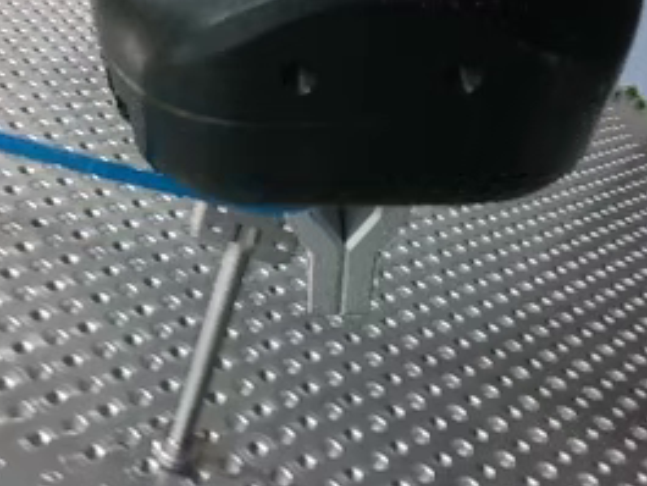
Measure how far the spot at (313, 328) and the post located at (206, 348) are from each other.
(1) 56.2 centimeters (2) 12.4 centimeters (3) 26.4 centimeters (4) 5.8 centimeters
(2)
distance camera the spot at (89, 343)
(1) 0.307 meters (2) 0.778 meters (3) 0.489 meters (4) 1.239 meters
(1)
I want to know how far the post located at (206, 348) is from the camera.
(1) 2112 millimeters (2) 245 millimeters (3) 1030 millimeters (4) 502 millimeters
(2)
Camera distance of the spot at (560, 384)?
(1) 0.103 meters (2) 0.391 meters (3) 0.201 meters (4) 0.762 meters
(2)
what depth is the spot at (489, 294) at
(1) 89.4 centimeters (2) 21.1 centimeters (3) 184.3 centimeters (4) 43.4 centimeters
(4)
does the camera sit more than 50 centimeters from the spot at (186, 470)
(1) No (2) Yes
(1)
